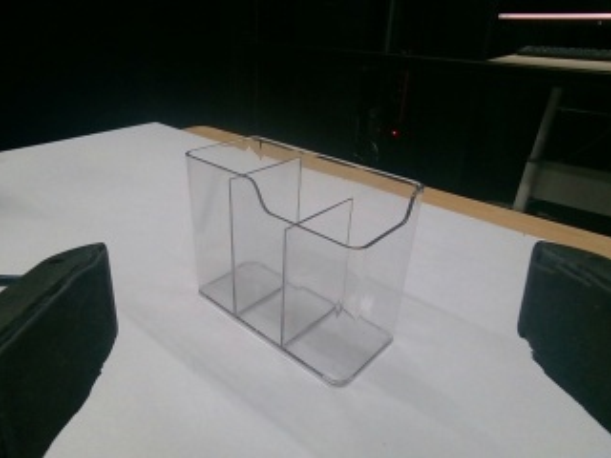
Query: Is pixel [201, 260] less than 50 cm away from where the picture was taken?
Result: Yep
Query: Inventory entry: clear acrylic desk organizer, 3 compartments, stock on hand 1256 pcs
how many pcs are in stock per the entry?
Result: 1256 pcs
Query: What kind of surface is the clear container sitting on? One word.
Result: Table
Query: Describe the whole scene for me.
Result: A clear plastic organizer with three compartments stands empty on a white surface, between two dark gripper fingers at the left and right edges. Behind it is a strip of wood-colored table edge, and the background is mostly dark with a small red light.
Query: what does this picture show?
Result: An empty, transparent divided holder sitting on a white tabletop between a gripper's two dark fingers.
